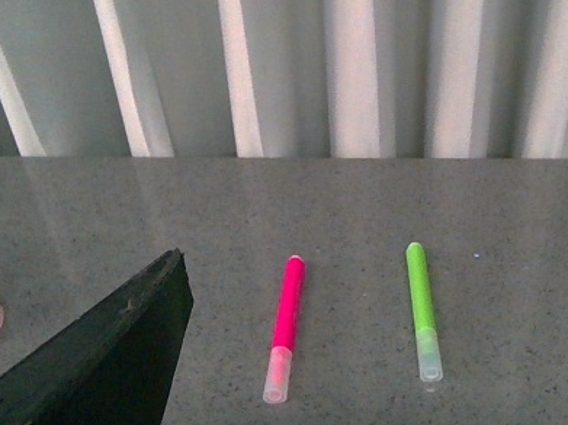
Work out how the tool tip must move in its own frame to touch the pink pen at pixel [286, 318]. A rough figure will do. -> 0.07 m left; 0.26 m down; 0.23 m forward
